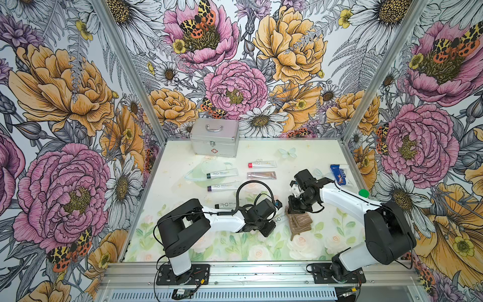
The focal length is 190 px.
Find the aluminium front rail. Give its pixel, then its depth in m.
(230, 281), 0.744 m
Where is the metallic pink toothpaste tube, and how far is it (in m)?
(269, 175), 1.056 m
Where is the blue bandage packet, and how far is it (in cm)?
(339, 174), 102.7 cm
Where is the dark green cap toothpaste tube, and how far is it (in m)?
(227, 172), 1.057 m
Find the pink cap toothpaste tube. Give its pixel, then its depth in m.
(265, 164), 1.092 m
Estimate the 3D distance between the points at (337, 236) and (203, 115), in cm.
93.6
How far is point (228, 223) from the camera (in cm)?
57.0
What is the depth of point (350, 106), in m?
1.10
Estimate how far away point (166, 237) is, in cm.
46.7
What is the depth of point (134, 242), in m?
0.84
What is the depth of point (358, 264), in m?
0.58
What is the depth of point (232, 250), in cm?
81.6
